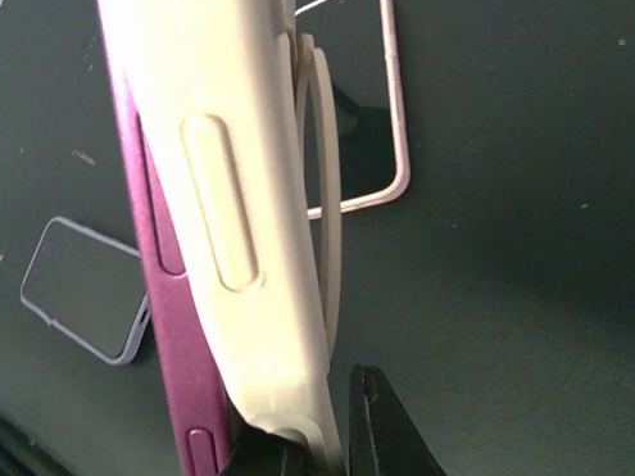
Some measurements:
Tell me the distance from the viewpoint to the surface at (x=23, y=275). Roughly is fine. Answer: 44 cm
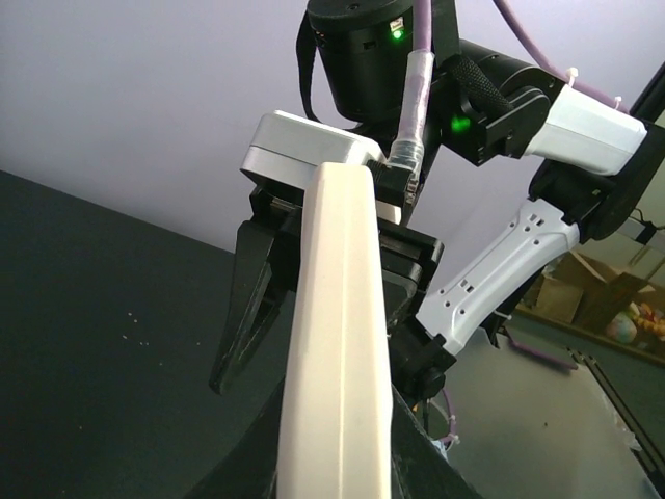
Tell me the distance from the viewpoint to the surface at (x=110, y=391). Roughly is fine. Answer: 43 cm
